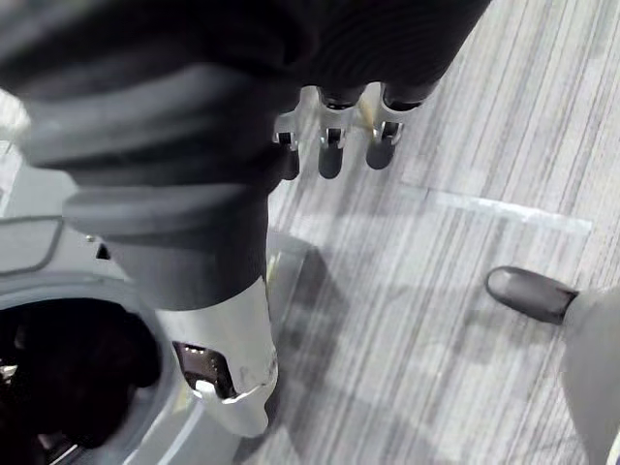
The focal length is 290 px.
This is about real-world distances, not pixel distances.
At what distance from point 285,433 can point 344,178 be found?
0.572 m

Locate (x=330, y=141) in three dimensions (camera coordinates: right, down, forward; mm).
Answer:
(16, -56, 160)

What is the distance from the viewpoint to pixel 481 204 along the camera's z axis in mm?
524

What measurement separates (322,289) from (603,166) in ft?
1.708

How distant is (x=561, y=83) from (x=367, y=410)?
676mm

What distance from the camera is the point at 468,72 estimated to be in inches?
22.21

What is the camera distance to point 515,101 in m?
0.521

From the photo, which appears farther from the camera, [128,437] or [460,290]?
[460,290]

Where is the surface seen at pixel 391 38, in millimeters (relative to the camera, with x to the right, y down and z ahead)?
(19, -44, 63)

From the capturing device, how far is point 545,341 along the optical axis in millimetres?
459

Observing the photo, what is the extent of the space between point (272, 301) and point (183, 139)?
1.809 ft

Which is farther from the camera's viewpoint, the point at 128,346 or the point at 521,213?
the point at 521,213

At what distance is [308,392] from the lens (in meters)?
0.622

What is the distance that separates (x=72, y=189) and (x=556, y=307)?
0.624 metres

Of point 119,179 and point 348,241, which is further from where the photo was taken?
point 348,241

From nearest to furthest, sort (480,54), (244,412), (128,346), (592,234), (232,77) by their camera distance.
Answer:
(232,77), (244,412), (128,346), (592,234), (480,54)

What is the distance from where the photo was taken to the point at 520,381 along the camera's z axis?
46.5cm

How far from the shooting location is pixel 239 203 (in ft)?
0.156

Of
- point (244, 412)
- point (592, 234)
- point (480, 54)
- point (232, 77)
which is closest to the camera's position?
point (232, 77)

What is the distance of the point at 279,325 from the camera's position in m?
0.639

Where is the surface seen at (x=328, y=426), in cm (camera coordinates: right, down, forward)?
(5.4, 36.9, 59.0)

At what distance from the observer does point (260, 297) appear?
61mm

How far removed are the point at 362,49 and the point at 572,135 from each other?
61.6 centimetres
